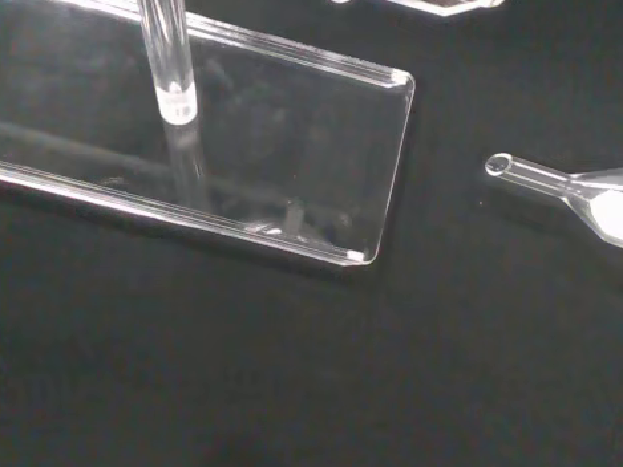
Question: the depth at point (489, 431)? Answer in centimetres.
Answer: 33.3 centimeters.

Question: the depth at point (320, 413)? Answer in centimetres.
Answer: 32.9 centimeters.

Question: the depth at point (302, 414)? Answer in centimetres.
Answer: 32.9 centimeters.

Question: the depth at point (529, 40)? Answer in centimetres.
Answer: 39.4 centimeters.

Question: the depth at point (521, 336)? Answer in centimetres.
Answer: 34.6 centimeters.

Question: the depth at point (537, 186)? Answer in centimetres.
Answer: 36.6 centimeters.

